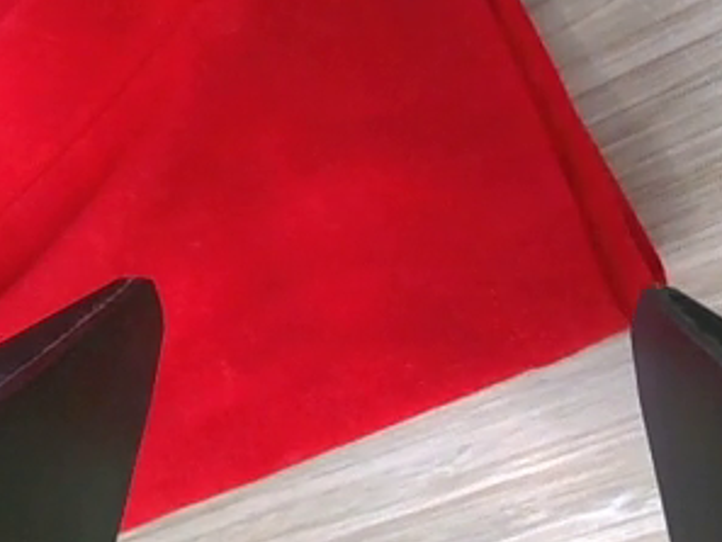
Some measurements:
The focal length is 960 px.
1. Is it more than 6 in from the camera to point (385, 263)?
yes
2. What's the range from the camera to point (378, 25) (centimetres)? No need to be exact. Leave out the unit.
17
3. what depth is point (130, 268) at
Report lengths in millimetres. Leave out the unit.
200
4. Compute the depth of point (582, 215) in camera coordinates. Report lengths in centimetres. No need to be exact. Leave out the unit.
17
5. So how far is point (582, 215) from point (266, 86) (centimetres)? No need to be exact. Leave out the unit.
6
